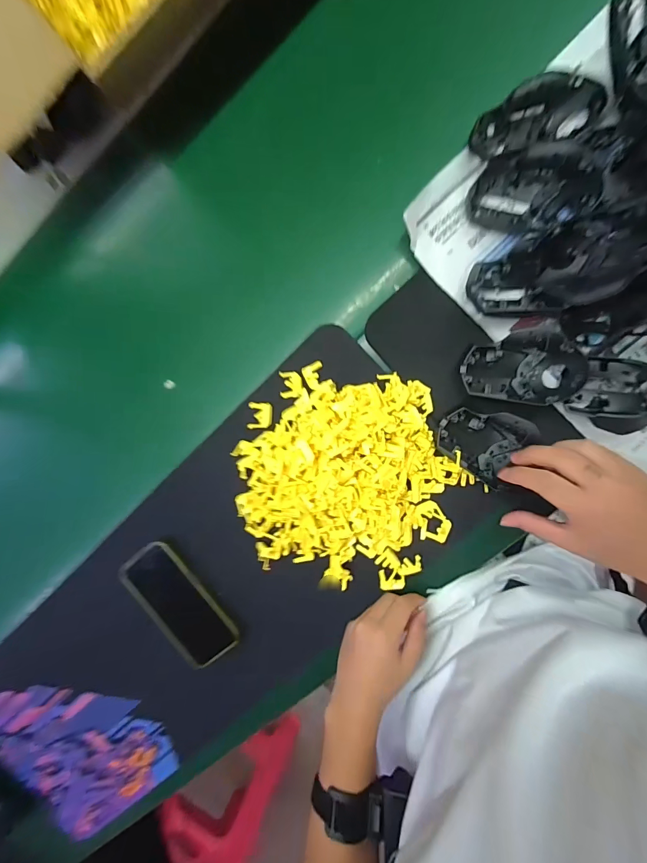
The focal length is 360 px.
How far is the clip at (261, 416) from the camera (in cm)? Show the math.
Edges: (260, 402), (260, 429)
Actual span: about 3.2 cm
Span in the image = 429 - 402 = 27 px
Distance = focal length * actual span / span in the image = 360 * 3.2 / 27 = 42.7 cm
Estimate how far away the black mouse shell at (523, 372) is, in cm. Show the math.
Edges: (460, 362), (588, 374)
Actual span: about 13.4 cm
Span in the image = sqrt((588 - 460)^2 + (374 - 362)^2) = 129 px
Distance = focal length * actual span / span in the image = 360 * 13.4 / 129 = 37.4 cm
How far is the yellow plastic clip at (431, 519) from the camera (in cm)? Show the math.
Edges: (433, 500), (433, 541)
Actual span: about 4.7 cm
Span in the image = 541 - 500 = 41 px
Distance = focal length * actual span / span in the image = 360 * 4.7 / 41 = 41.3 cm
